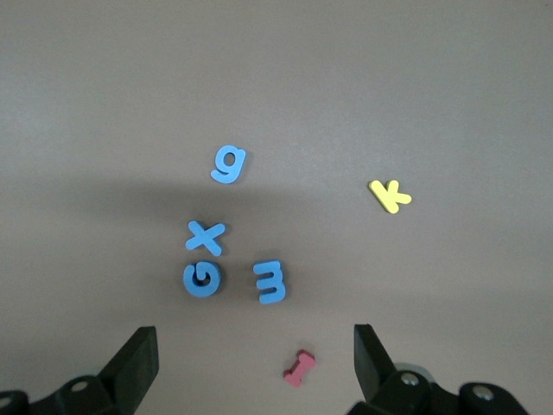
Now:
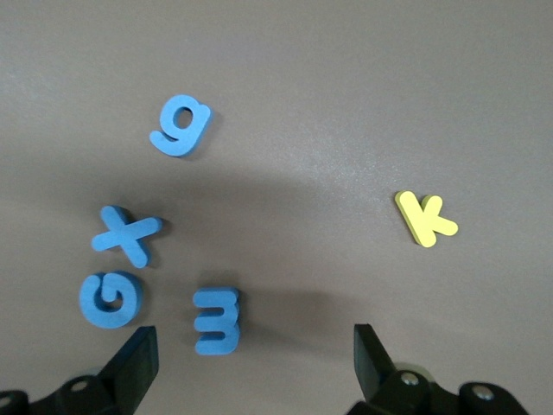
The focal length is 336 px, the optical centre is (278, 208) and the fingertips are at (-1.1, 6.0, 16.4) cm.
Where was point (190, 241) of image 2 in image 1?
[245, 235]
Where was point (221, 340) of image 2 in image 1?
[275, 292]
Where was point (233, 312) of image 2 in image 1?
[279, 274]
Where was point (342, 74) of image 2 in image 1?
[322, 114]
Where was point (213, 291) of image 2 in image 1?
[265, 263]
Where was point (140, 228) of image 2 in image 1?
[213, 231]
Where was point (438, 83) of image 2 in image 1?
[385, 108]
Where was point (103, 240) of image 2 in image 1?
[192, 242]
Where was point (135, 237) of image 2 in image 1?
[211, 237]
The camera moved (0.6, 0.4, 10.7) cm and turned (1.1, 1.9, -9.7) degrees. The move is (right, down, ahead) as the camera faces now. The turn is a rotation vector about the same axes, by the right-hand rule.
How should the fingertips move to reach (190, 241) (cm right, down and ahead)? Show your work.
In image 1: (245, 235)
Lens distortion: small
With the camera's turn undone = (245, 235) rotated by (-1.1, -1.9, 9.7) degrees = (229, 235)
Parallax in x = 229 - 190 = 39 px
Pixels from centre = 229 - 278 = -49 px
Depth = (focal length * move right - pixels from centre * move ahead) / parallax = (336 * 0.6 - (-49) * 10.7) / 39 = (201.6 - (-524.3)) / 39 = 725.9 / 39 = 18.6 cm
Right of the camera = (x - centre x) * depth / focal length = (190 - 278) * 18.6 / 336 = -4.9 cm
Down from the camera = (y - centre y) * depth / focal length = (241 - 208) * 18.6 / 336 = 1.8 cm
From the fingertips = (right, down, depth) - fingertips = (-4.9, 1.8, 18.6) - (-1.1, 6.0, 16.4) = (-3.8, -4.2, 2.2) cm
If I closed now, would that point be between the fingertips? no
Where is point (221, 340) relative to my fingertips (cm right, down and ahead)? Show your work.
In image 1: (275, 292)
Lens distortion: small
With the camera's turn undone = (275, 292) rotated by (-1.1, -1.9, 9.7) degrees = (249, 296)
Parallax in y = 296 - 340 = -44 px
Pixels from centre = 296 - 208 = 88 px
Depth = (focal length * move down - pixels from centre * move ahead) / parallax = (336 * 0.4 - 88 * 10.7) / (-44) = (134.4 - 941.6) / (-44) = -807.2 / (-44) = 18.3 cm
Right of the camera = (x - centre x) * depth / focal length = (221 - 278) * 18.3 / 336 = -3.1 cm
Down from the camera = (y - centre y) * depth / focal length = (340 - 208) * 18.3 / 336 = 7.2 cm
From the fingertips = (right, down, depth) - fingertips = (-3.1, 7.2, 18.3) - (-1.1, 6.0, 16.4) = (-2.0, 1.2, 1.9) cm
If I closed now, would that point be between the fingertips? no
